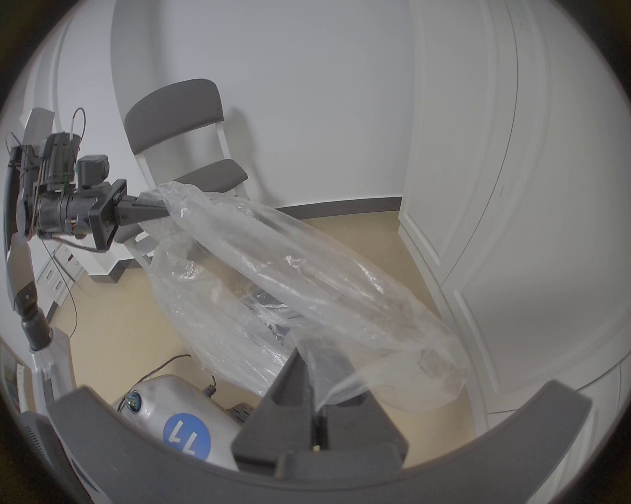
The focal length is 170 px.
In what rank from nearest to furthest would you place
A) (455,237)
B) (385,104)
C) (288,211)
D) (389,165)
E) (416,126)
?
(455,237), (416,126), (385,104), (389,165), (288,211)

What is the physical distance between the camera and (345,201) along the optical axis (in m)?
0.907

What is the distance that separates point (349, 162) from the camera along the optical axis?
2.491 ft

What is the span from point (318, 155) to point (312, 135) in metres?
0.099

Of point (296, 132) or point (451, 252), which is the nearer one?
point (451, 252)

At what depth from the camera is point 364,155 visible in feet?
2.401

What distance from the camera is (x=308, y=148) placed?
2.329 ft

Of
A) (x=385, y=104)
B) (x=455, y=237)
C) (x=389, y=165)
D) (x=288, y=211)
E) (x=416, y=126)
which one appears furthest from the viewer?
(x=288, y=211)

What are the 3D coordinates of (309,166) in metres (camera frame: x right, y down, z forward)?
(-0.028, -0.420, 0.770)

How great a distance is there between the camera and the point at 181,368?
42.4 centimetres

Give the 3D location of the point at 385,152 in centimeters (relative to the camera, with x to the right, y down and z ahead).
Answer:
(33.8, -48.7, 71.8)

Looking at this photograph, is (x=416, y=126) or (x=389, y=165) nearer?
(x=416, y=126)

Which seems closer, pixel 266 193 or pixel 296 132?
pixel 296 132

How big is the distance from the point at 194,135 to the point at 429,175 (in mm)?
1013

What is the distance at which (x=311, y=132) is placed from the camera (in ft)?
2.163

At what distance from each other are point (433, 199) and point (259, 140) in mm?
750

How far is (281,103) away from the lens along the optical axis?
0.565 m

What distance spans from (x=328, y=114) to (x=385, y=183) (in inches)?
17.85

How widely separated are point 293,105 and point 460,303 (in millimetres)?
932

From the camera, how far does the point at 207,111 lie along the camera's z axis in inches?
17.66

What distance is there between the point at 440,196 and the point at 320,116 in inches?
22.75

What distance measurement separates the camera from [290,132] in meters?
0.653

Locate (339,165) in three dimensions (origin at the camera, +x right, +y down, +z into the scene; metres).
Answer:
(0.119, -0.425, 0.771)
